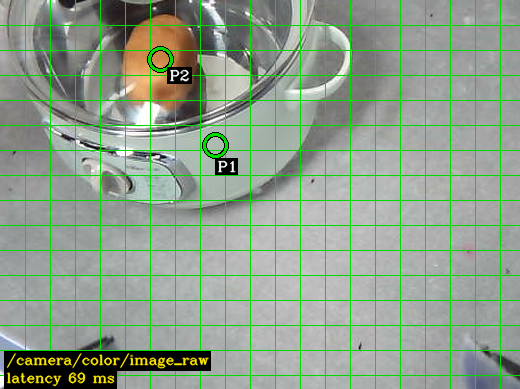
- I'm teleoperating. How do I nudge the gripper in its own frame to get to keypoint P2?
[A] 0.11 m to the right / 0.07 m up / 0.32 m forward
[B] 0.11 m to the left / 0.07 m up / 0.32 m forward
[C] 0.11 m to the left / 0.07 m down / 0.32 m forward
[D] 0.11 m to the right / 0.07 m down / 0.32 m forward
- [B]
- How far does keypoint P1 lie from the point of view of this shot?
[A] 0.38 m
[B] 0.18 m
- [A]
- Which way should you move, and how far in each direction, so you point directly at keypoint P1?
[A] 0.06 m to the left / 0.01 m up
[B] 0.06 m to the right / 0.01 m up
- [A]
